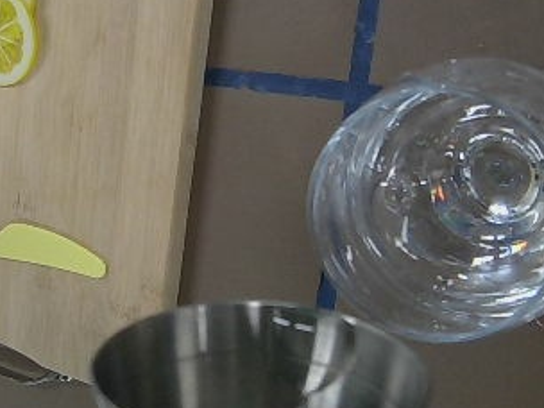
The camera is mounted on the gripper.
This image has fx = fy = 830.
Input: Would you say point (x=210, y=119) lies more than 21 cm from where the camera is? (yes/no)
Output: yes
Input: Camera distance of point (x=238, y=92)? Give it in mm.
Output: Its depth is about 439 mm.
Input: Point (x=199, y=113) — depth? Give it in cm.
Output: 44.6 cm from the camera.
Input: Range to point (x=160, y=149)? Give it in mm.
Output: Close to 446 mm.
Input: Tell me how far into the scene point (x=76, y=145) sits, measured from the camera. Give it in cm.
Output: Somewhere near 46.7 cm.
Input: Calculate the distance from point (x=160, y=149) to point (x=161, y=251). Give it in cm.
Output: Roughly 5.6 cm in a straight line.
